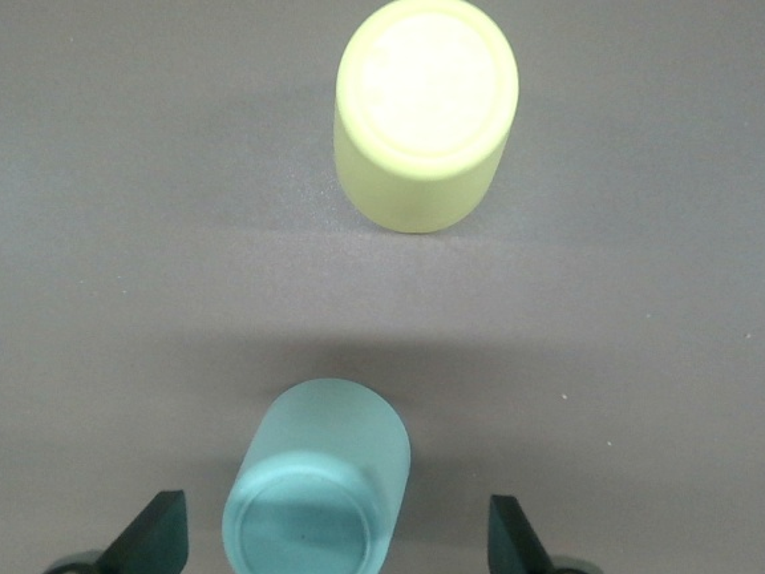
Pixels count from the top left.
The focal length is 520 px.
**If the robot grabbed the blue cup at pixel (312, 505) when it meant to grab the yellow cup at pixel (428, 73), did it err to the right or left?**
Left

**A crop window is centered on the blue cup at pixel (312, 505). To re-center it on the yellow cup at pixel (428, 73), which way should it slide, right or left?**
Right

